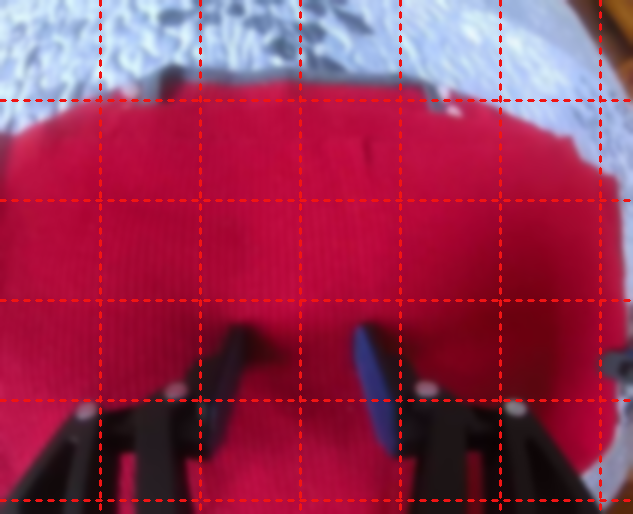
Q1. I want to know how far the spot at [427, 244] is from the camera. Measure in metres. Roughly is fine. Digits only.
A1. 0.13

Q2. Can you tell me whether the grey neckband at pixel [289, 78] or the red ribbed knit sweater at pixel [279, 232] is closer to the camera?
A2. red ribbed knit sweater

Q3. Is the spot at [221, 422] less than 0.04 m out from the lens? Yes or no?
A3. No.

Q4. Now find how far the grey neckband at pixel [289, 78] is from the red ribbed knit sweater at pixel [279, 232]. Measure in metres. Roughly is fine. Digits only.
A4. 0.09

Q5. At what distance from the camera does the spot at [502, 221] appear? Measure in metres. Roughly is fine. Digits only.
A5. 0.15

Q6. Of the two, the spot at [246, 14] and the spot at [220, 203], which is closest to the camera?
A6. spot at [220, 203]

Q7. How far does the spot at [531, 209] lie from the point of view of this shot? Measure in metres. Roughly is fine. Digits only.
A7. 0.15

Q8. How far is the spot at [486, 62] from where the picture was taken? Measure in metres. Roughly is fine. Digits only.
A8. 0.19

